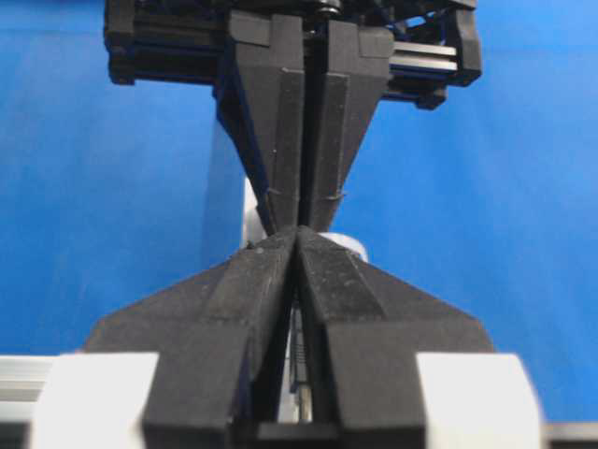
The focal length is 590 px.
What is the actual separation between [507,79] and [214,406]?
14.85 inches

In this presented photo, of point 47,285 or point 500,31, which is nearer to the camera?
point 47,285

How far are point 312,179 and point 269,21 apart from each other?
2.15 inches

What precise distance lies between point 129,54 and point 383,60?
3.57 inches

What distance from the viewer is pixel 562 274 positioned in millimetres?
296

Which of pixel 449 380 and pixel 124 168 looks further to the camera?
pixel 124 168

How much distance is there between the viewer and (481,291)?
0.942 feet

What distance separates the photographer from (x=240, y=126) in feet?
0.723

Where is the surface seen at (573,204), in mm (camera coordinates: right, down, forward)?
(156, -9, 326)

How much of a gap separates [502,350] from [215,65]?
0.578ft

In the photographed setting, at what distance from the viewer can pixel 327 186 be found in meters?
0.208

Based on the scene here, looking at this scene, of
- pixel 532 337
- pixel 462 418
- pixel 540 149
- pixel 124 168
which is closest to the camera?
pixel 462 418

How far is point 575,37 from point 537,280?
0.726ft

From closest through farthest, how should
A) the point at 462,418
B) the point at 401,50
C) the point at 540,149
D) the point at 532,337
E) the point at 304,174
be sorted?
the point at 462,418 < the point at 304,174 < the point at 401,50 < the point at 532,337 < the point at 540,149

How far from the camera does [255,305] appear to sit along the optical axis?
0.291 feet

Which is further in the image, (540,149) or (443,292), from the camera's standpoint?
(540,149)

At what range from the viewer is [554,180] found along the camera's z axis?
0.336 metres

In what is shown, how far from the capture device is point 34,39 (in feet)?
1.246

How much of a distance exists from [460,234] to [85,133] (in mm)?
212

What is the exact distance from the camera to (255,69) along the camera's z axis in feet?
0.637

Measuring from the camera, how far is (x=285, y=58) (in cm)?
19.8

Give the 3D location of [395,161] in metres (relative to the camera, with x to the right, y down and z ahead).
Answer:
(0.061, -0.033, 0.337)

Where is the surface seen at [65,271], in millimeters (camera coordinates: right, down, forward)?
(-105, 24, 279)
